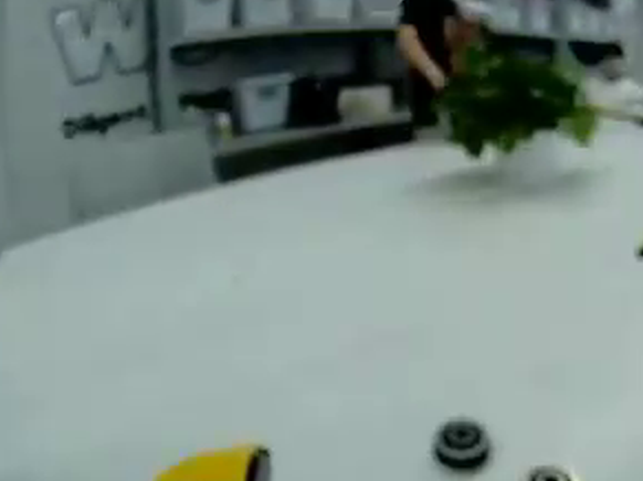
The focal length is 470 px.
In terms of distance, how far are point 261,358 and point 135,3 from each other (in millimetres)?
2068

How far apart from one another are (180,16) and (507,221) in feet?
5.915

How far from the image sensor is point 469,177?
115.3 centimetres

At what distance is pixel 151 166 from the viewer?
1517 millimetres

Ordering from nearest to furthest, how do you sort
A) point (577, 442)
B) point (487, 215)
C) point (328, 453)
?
point (577, 442) < point (328, 453) < point (487, 215)

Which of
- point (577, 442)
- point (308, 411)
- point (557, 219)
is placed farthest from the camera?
point (557, 219)

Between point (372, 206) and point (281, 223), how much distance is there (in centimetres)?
21.4

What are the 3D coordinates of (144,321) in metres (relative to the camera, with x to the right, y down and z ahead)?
(-0.295, 0.127, 0.728)

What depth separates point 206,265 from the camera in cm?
90.9

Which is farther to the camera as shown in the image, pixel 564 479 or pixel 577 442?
pixel 577 442

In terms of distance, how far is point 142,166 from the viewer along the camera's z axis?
1.502 m

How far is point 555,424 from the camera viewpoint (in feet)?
1.073

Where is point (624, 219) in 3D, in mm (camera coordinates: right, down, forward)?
(507, -35, 677)

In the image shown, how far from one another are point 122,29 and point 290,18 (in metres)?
0.831

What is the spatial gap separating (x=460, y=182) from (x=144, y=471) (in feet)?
3.149

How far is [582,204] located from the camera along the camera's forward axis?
0.797 meters

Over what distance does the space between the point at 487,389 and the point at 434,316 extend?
158 mm

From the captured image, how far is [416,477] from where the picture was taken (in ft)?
1.060

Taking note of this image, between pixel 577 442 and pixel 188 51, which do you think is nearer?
pixel 577 442

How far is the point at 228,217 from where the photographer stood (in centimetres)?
124.6

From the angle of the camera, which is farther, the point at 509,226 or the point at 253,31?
the point at 253,31

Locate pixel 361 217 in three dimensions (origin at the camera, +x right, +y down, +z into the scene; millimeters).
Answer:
(85, -49, 1006)

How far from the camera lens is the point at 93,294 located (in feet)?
2.982
